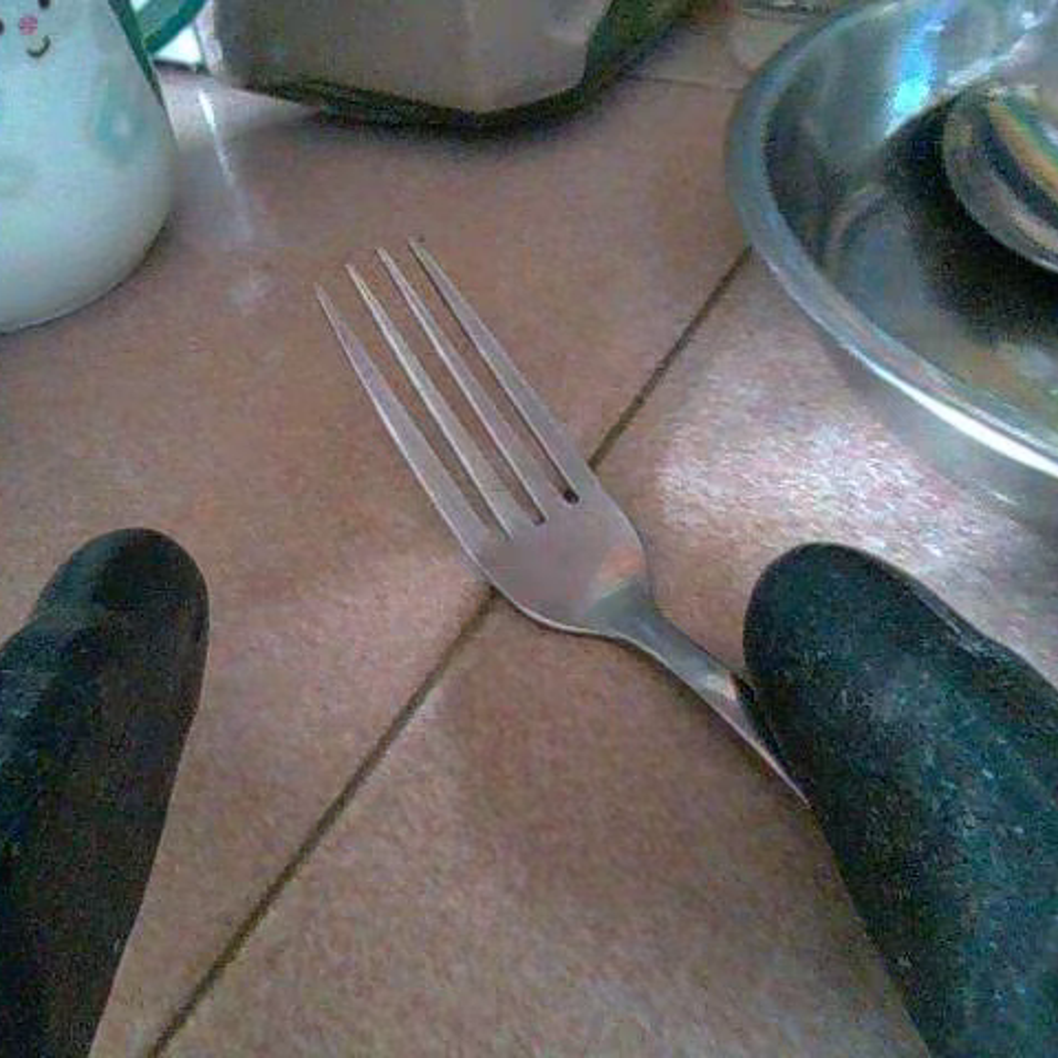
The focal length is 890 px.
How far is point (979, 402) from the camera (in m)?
0.094
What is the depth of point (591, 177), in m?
0.178
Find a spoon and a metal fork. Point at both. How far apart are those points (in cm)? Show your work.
Spoon: pixel (1034, 153), depth: about 13.9 cm
Metal fork: pixel (565, 560), depth: about 12.4 cm
Difference in the image plane: about 10.0 cm
Depth difference = 13.9 - 12.4 = 1.5 cm
Distance = sqrt(difference in the image plane^2 + depth difference^2) = sqrt(10.0^2 + 1.5^2) = 10.1 cm
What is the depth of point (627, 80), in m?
0.199
